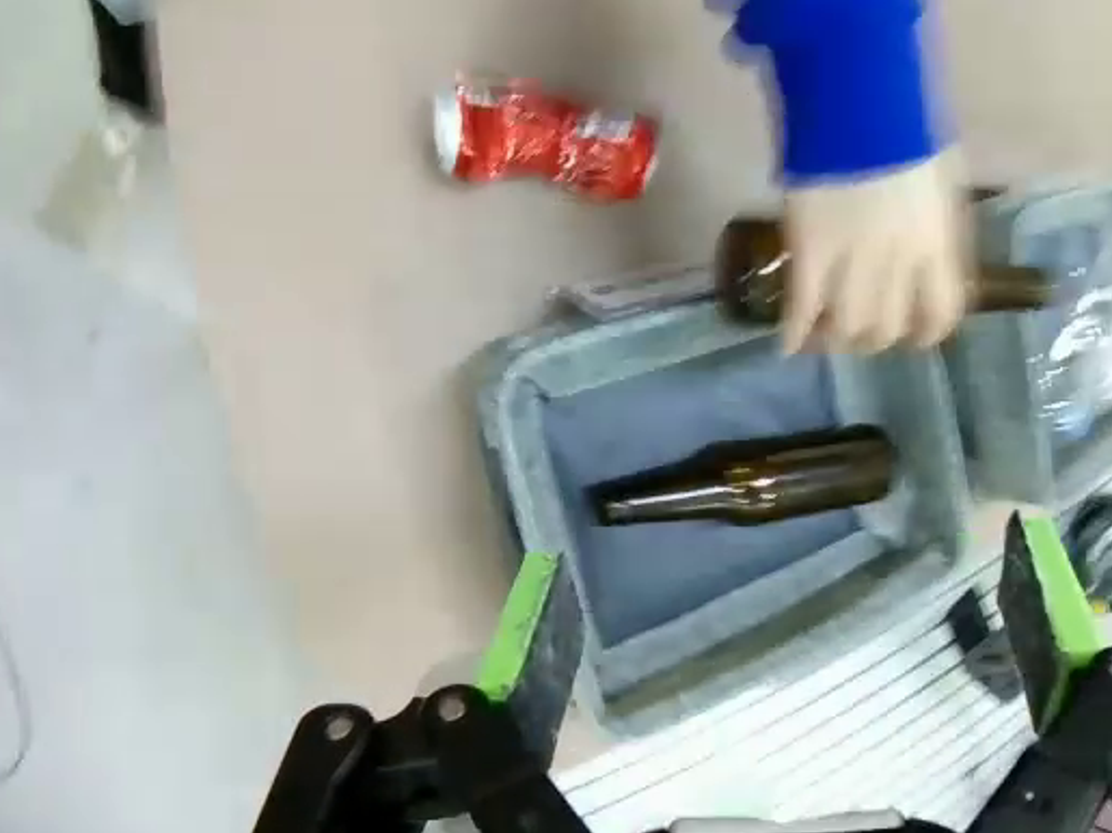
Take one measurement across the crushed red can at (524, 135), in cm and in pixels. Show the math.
Physical span ≈ 12.3 cm
Opposite edges: (434, 123), (654, 153)
Span in pixels = √((654 - 434)² + (153 - 123)²) = 222 px
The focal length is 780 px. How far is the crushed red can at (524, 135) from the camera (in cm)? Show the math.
Depth = focal length × physical span / span in pixels = 780 × 12.3 / 222 = 43.2 cm
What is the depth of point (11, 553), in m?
0.97
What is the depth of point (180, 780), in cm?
106.1
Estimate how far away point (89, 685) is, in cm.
101.0
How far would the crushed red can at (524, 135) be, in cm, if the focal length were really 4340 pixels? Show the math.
Depth = focal length × physical span / span in pixels = 4340 × 12.3 / 222 = 240.5 cm
